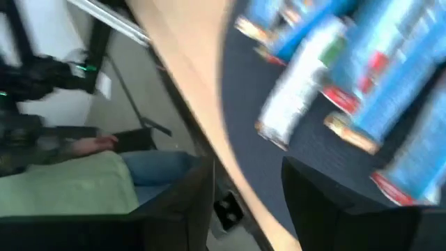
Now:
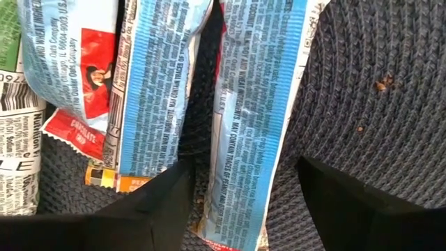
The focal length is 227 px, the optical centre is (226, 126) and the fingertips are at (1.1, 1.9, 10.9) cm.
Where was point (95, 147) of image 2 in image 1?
[348, 106]
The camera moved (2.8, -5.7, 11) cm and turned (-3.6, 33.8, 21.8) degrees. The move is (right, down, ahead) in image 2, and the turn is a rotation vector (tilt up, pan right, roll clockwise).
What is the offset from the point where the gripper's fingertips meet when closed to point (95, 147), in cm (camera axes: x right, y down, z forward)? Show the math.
Match in image 1: (348, 106)
Lens distortion: small
With the camera's turn undone = (348, 106) rotated by (3.6, -33.8, -21.8) degrees = (190, 79)
Parallax in x = 190 - 95 = 95 px
Pixels from centre = 190 - 226 = -36 px
Depth = (focal length * move right - pixels from centre * move ahead) / parallax = (227 * 2.8 - (-36) * 11) / 95 = (635.6 - (-396)) / 95 = 1031.6 / 95 = 10.9 cm
Right of the camera = (x - centre x) * depth / focal length = (95 - 226) * 10.9 / 227 = -6.3 cm
Down from the camera = (y - centre y) * depth / focal length = (147 - 126) * 10.9 / 227 = 1.0 cm
From the fingertips = (right, down, depth) - fingertips = (-6.3, 1.0, 10.9) - (1.1, 1.9, 10.9) = (-7.4, -0.9, 0.0) cm
Between the fingers? no
